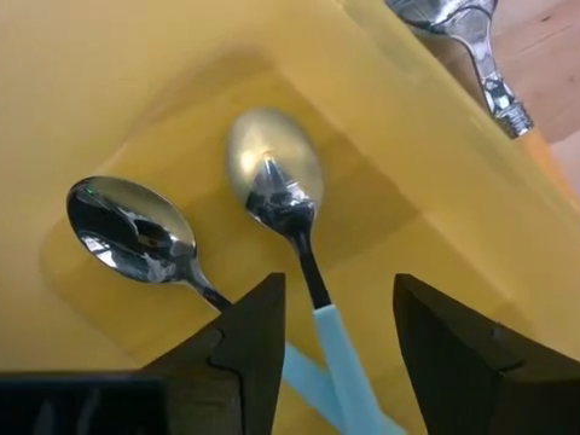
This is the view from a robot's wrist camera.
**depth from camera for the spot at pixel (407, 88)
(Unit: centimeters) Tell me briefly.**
Looks like 13.3 cm.

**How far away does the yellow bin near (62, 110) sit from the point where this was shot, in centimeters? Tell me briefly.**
The camera is 13.3 cm from the yellow bin near (62, 110).

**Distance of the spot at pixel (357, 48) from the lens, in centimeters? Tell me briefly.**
13.1 cm, roughly.

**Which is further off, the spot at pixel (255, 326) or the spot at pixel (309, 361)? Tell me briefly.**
The spot at pixel (309, 361) is farther.

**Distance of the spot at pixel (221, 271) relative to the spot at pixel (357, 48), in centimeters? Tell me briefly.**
Roughly 9.0 cm in a straight line.

